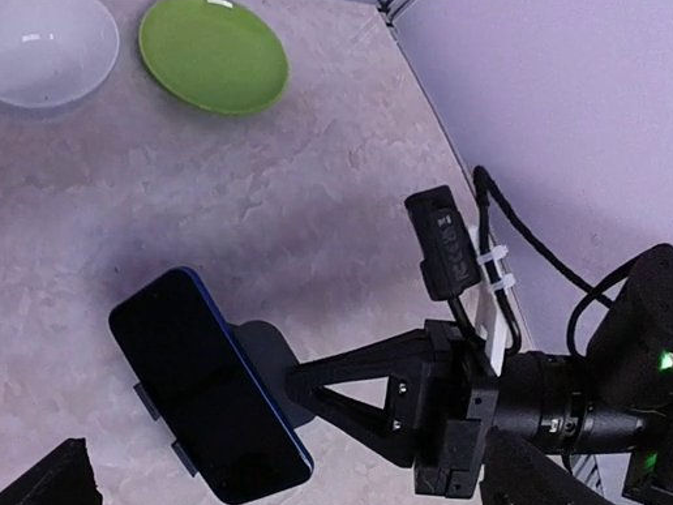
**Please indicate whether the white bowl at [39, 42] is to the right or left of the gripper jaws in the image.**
left

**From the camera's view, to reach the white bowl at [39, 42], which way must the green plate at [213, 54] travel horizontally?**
left

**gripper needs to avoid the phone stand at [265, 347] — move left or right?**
right

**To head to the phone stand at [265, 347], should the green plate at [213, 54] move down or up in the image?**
down

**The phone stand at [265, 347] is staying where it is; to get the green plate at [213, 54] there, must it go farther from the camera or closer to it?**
closer

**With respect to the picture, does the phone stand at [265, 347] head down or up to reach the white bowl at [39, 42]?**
up

